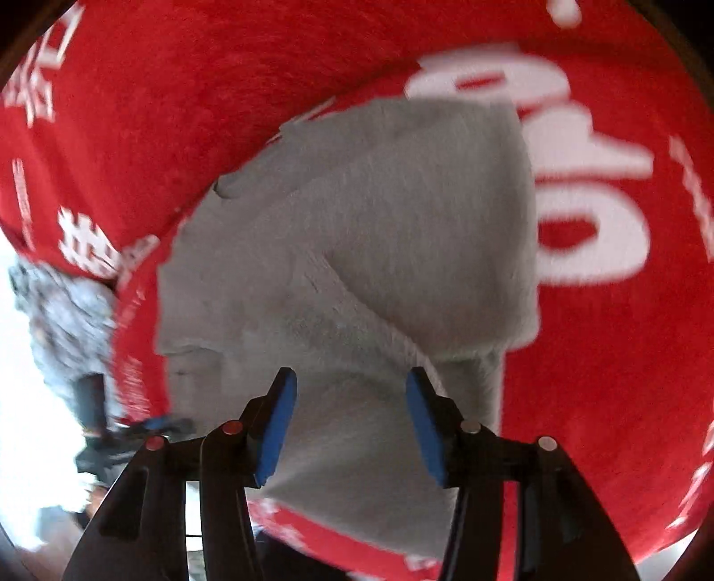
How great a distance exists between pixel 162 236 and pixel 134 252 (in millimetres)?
218

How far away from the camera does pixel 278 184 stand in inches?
9.18

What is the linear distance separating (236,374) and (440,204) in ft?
0.729

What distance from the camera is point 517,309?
13.0 centimetres

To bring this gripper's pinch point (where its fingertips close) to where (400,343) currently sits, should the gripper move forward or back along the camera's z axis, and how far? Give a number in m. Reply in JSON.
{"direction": "forward", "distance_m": 0.029}

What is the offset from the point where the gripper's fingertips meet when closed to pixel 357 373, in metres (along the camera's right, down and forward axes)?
(0.004, 0.010, 0.048)

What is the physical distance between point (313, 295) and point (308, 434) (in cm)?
10.0

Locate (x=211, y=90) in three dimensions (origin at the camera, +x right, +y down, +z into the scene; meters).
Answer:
(-0.115, -0.177, 0.157)

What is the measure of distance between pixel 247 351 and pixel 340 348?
9.7 centimetres

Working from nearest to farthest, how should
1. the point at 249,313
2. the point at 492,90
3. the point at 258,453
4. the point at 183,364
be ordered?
1. the point at 258,453
2. the point at 492,90
3. the point at 249,313
4. the point at 183,364

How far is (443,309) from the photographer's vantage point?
6.08 inches

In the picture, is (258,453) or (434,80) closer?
(258,453)

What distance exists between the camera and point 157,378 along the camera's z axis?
381 mm

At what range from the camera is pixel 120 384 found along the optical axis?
0.573 m

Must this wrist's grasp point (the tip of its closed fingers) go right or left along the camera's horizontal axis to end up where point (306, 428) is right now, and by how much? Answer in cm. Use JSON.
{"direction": "left", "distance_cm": 3.2}

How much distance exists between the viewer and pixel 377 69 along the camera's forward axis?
17.4 centimetres

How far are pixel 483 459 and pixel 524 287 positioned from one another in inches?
4.08

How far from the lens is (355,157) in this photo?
19.0 centimetres

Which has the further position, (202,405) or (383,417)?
(202,405)

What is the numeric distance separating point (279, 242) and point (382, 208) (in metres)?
0.093

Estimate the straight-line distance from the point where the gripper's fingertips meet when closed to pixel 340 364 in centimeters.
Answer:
5.3

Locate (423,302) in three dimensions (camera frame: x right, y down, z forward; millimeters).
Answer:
(44, -1, 161)

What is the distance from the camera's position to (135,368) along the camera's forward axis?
46.3cm

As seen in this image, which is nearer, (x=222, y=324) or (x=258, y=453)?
(x=258, y=453)

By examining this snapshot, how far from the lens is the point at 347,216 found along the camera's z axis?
19.1cm

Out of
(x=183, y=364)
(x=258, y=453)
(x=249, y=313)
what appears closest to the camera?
(x=258, y=453)

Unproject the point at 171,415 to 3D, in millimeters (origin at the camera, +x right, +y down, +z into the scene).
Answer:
(-240, 151, 291)
